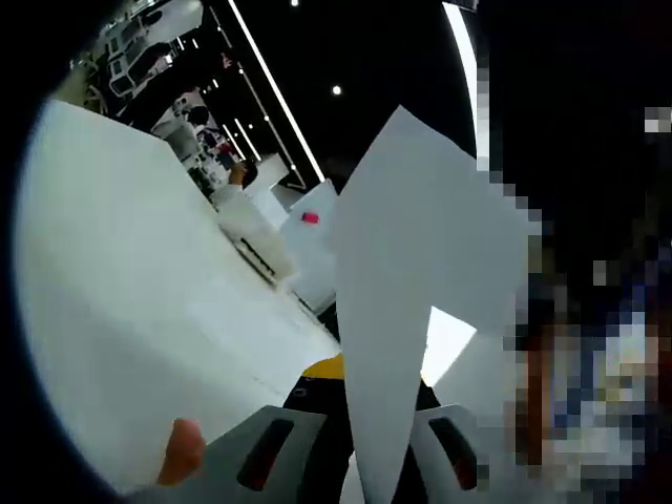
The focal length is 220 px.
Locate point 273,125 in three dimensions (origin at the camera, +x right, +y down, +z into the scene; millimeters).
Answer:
(-1963, -3088, 4428)

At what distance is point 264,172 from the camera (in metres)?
5.219

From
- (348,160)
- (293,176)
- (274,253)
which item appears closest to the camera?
(274,253)

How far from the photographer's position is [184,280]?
181 mm

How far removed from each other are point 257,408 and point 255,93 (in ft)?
19.275

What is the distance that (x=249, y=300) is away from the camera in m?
0.373

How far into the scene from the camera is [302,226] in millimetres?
1289

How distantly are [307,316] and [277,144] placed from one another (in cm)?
536.8

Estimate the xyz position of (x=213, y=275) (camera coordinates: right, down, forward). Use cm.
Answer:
(-21.2, 3.3, 28.3)

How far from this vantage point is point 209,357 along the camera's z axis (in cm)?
13.0

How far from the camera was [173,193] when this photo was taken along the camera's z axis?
1.092 feet

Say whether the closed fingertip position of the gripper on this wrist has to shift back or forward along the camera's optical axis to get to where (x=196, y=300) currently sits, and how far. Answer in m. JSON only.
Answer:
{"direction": "forward", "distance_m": 0.055}

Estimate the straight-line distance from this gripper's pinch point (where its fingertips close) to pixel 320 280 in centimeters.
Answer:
150.2

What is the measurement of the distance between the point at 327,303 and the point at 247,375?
5.383 feet

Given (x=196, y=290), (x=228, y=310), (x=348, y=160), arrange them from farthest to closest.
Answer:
(x=348, y=160) → (x=228, y=310) → (x=196, y=290)

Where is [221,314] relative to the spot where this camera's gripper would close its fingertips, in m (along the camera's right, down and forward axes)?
(-0.151, 0.019, 0.089)

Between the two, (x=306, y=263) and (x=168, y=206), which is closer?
(x=168, y=206)

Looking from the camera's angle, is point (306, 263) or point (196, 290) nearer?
point (196, 290)

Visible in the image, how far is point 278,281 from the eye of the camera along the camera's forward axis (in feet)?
2.992

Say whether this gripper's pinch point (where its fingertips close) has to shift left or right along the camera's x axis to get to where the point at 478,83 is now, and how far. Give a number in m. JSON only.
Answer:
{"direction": "right", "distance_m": 0.928}

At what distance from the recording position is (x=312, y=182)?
17.455 feet

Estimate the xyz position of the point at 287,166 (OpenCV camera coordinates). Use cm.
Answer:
(-187.8, -241.6, 559.7)

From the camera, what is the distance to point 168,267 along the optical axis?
0.162m

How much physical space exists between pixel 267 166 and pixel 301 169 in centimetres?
99.3

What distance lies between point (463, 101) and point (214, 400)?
244.2 cm

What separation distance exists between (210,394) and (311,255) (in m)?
1.355

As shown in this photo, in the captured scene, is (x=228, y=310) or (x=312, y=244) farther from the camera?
(x=312, y=244)
